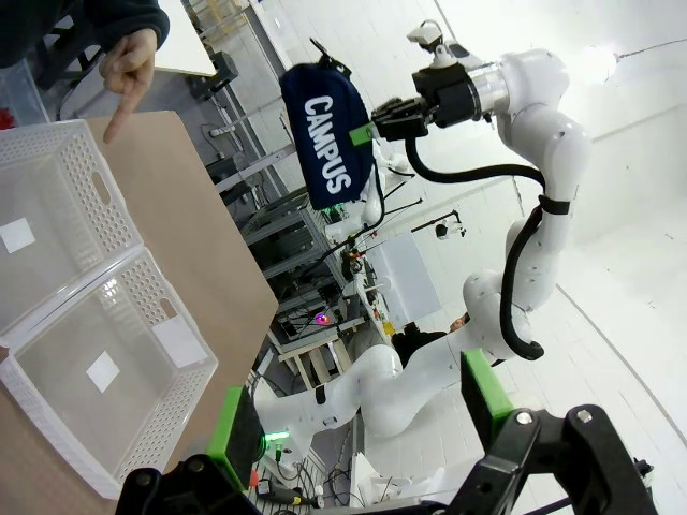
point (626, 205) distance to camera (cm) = 323
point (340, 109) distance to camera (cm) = 48
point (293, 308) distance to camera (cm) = 282
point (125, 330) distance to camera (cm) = 49
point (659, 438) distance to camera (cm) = 126
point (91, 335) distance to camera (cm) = 43
